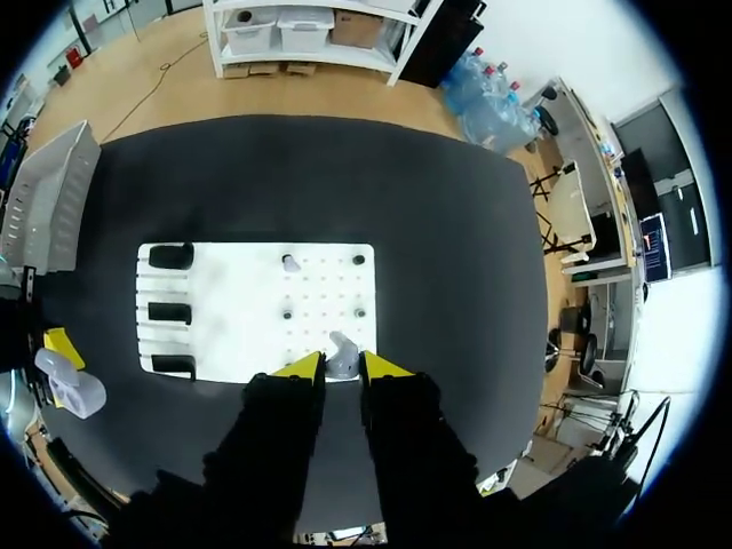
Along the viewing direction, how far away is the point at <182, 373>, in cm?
21.6
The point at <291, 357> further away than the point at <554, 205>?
no
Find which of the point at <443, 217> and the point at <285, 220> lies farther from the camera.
point at <443, 217>
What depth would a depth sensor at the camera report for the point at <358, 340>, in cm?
26.8
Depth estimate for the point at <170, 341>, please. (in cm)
21.5
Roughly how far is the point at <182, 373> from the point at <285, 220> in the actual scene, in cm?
22.7
